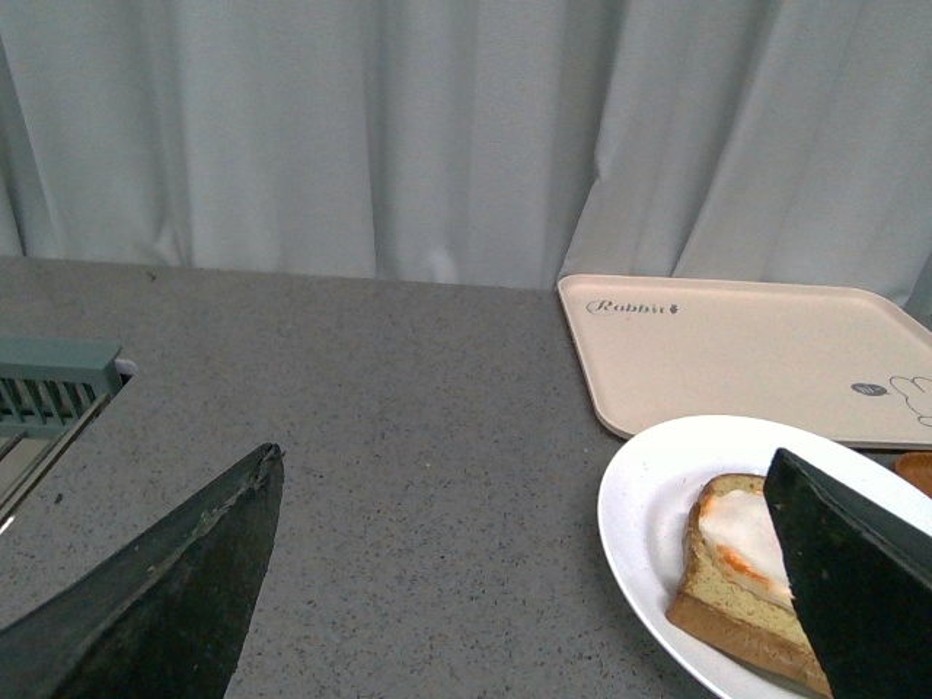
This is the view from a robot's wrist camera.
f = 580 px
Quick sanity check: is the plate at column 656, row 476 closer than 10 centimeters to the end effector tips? No.
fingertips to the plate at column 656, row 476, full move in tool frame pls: 11.6 centimeters to the right, 19.3 centimeters down, 21.4 centimeters forward.
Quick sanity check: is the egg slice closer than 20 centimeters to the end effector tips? No.
